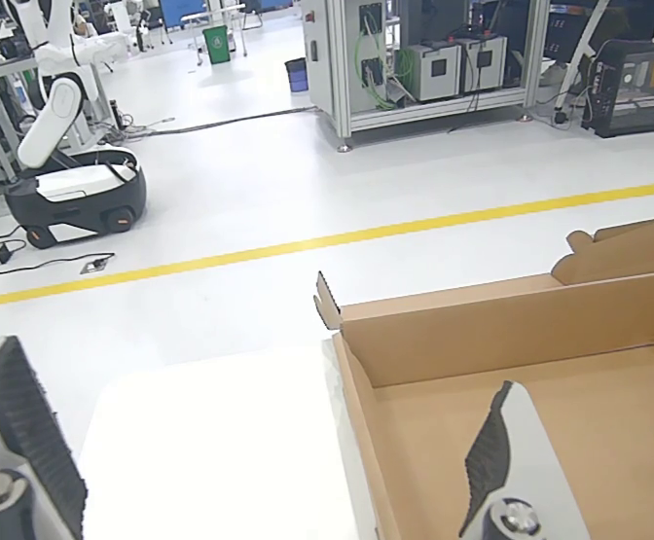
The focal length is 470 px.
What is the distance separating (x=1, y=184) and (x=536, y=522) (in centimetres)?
395.3

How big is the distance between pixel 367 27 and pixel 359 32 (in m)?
0.055

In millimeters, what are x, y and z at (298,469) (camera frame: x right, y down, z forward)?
(-21, 157, 350)

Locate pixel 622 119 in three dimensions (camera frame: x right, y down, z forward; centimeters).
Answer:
(156.4, -78.8, 282.9)

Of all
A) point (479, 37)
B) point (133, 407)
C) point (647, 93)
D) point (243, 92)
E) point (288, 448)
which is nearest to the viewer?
point (288, 448)

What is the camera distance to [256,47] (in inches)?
237.40

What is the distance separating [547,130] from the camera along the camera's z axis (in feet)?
9.763

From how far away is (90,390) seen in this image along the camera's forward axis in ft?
4.665

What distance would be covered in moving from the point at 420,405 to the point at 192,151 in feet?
10.928

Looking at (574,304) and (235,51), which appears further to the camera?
(235,51)

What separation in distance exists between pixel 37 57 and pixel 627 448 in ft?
7.955

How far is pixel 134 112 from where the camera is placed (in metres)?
4.453

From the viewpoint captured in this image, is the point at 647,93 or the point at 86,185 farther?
the point at 647,93

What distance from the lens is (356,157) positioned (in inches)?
115.88

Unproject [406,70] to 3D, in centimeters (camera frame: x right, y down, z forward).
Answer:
(46.7, -119.2, 316.7)

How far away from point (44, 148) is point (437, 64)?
2.211 m

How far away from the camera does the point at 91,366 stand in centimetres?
153.0

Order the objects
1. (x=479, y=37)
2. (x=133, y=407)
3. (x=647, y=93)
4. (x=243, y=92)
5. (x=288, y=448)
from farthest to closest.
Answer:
(x=243, y=92)
(x=479, y=37)
(x=647, y=93)
(x=133, y=407)
(x=288, y=448)

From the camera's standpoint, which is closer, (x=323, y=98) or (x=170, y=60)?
(x=323, y=98)

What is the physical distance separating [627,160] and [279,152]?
6.194ft

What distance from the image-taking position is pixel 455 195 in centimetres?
238.8

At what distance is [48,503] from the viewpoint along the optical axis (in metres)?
0.073

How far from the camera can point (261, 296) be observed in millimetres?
1815
